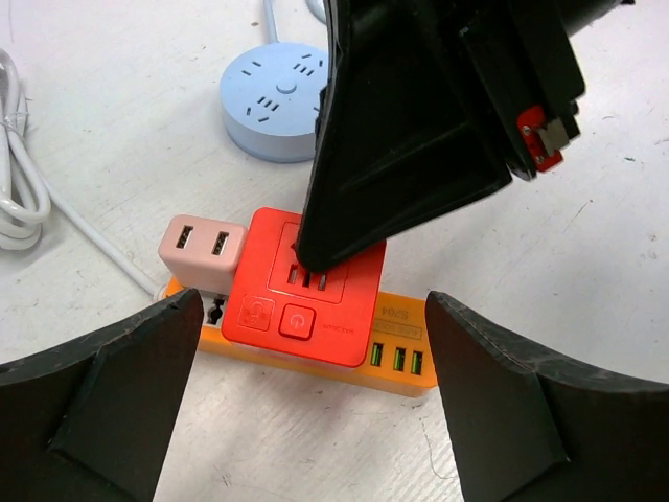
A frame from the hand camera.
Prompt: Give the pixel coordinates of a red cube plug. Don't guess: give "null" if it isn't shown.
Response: (x=303, y=284)

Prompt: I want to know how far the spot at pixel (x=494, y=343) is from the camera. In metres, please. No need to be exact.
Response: About 0.09 metres.

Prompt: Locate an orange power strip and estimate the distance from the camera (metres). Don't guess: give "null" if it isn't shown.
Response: (x=402, y=356), 0.22 metres

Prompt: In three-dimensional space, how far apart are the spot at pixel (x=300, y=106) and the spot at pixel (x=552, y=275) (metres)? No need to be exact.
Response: About 0.21 metres.

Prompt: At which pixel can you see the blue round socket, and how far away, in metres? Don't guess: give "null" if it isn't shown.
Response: (x=274, y=99), 0.30 metres

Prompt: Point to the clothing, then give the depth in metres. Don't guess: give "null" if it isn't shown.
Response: null

